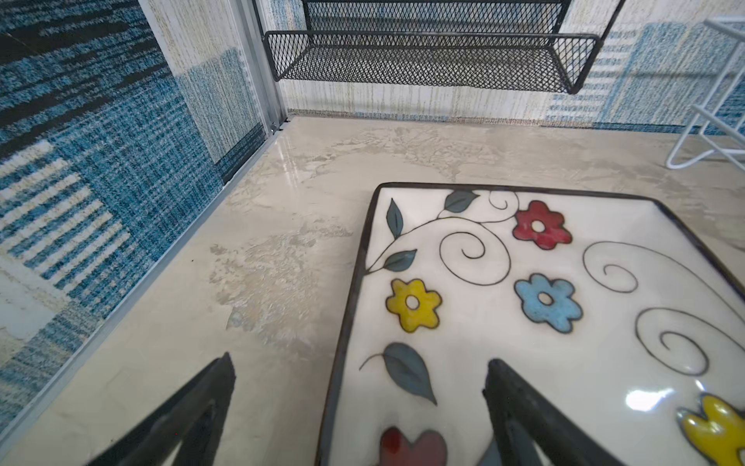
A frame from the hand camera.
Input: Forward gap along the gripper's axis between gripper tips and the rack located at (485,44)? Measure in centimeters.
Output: 32.8 centimeters along the approach axis.
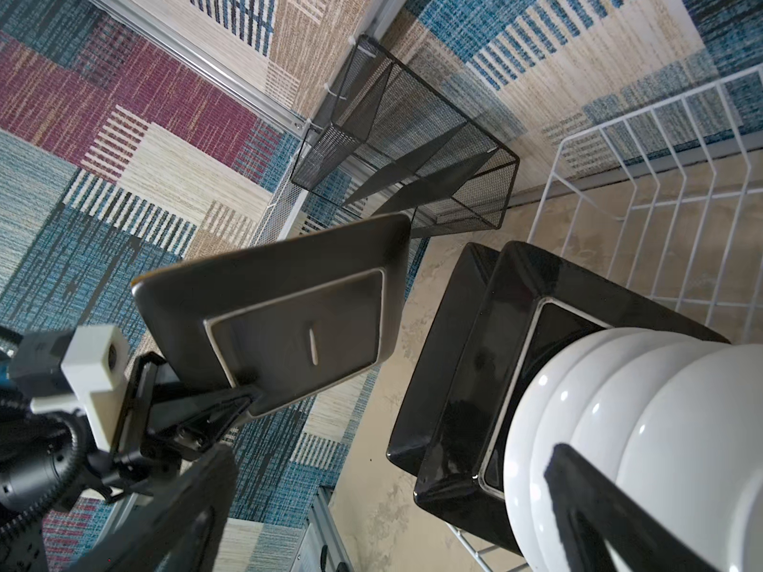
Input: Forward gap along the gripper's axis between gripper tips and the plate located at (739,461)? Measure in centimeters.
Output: 4.0 centimeters along the approach axis.
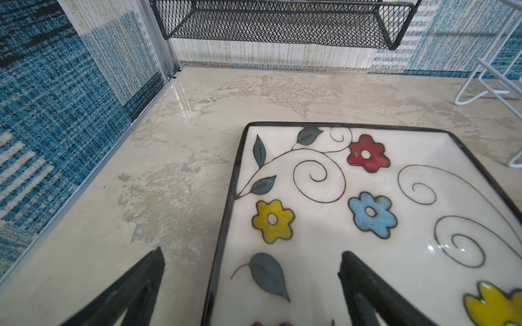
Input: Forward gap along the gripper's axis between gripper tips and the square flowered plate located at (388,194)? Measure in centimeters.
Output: 6.2 centimeters along the approach axis.
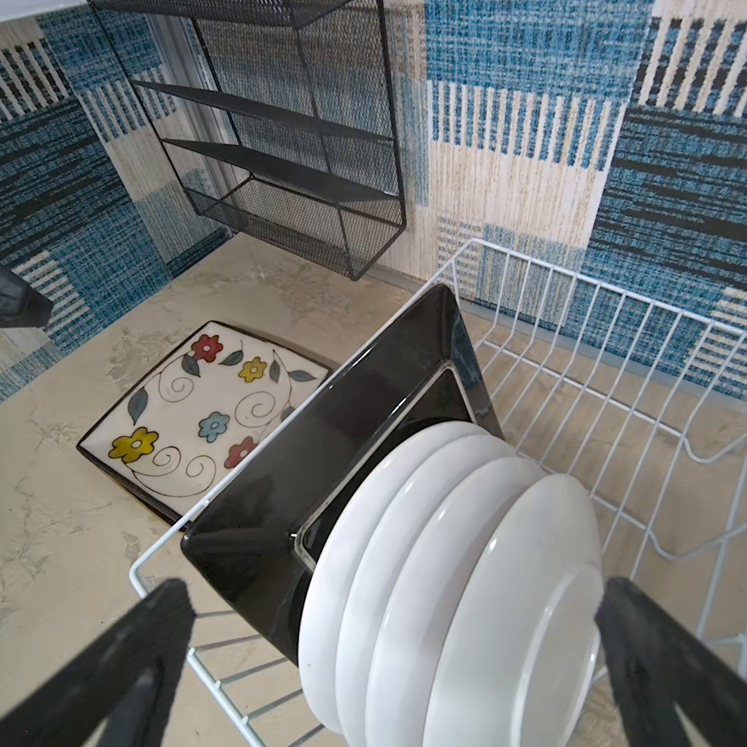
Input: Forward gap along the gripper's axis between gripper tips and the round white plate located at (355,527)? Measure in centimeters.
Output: 9.8 centimeters along the approach axis.
